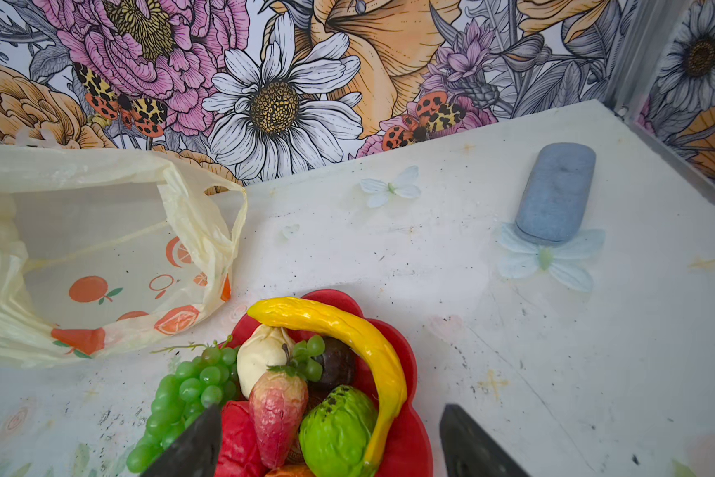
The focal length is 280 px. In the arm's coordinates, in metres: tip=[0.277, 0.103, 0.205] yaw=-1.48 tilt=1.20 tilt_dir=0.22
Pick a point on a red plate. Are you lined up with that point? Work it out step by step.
Red plate: pixel (404, 475)
Going straight down, the gripper lands at: (397, 476)
Offset right in the image ~ 0.005 m
Offset up in the image ~ 0.000 m
Image right, in the arm's axes = (cos(yaw), sin(yaw)) = (cos(-1.48), sin(-1.48)) = (0.091, -0.996)
Image up, in the arm's axes = (-sin(yaw), cos(yaw)) = (0.996, 0.091)
Move = offset right * image right + offset up * image up = 0.005 * (0.091, -0.996) + 0.000 * (0.996, 0.091) = (0.000, -0.005) m
New position = tip + move = (0.277, 0.103) + (0.000, -0.005) = (0.277, 0.098) m
Distance to move = sqrt(0.000**2 + (-0.005)**2) = 0.005 m
Lined up (within 0.02 m)? 0.005 < 0.02, so yes
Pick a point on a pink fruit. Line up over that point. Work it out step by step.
Pink fruit: pixel (278, 398)
Going straight down, the gripper lands at: (397, 476)
Offset right in the image ~ -0.081 m
Offset up in the image ~ 0.046 m
Image right, in the arm's axes = (cos(yaw), sin(yaw)) = (cos(-1.48), sin(-1.48)) = (0.091, -0.996)
Image up, in the arm's axes = (-sin(yaw), cos(yaw)) = (0.996, 0.091)
Move = offset right * image right + offset up * image up = -0.081 * (0.091, -0.996) + 0.046 * (0.996, 0.091) = (0.038, 0.085) m
New position = tip + move = (0.277, 0.103) + (0.038, 0.085) = (0.315, 0.188) m
Distance to move = sqrt(0.038**2 + 0.085**2) = 0.093 m
Lined up already (within 0.02 m)? 0.093 >= 0.02, so no
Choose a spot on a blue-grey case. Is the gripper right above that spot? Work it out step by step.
Blue-grey case: pixel (558, 184)
Going straight down, the gripper lands at: (397, 476)
Offset right in the image ~ 0.229 m
Offset up in the image ~ 0.252 m
Image right, in the arm's axes = (cos(yaw), sin(yaw)) = (cos(-1.48), sin(-1.48)) = (0.091, -0.996)
Image up, in the arm's axes = (-sin(yaw), cos(yaw)) = (0.996, 0.091)
Move = offset right * image right + offset up * image up = 0.229 * (0.091, -0.996) + 0.252 * (0.996, 0.091) = (0.272, -0.205) m
New position = tip + move = (0.277, 0.103) + (0.272, -0.205) = (0.549, -0.102) m
Distance to move = sqrt(0.272**2 + (-0.205)**2) = 0.341 m
Lined up (within 0.02 m)? 0.341 >= 0.02, so no
